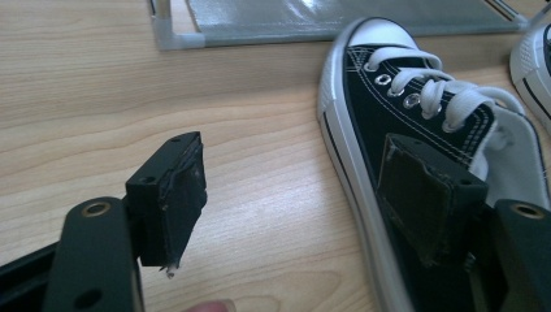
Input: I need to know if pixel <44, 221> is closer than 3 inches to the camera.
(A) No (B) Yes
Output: (A)
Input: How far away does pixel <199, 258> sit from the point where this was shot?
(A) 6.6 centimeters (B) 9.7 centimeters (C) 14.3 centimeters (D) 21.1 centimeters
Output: (C)
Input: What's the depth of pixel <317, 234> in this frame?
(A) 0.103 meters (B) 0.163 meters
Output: (B)
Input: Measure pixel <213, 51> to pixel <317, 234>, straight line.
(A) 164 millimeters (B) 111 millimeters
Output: (A)
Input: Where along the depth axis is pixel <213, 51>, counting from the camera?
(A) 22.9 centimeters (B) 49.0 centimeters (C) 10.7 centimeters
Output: (A)
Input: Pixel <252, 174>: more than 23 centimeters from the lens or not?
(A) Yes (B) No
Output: (B)
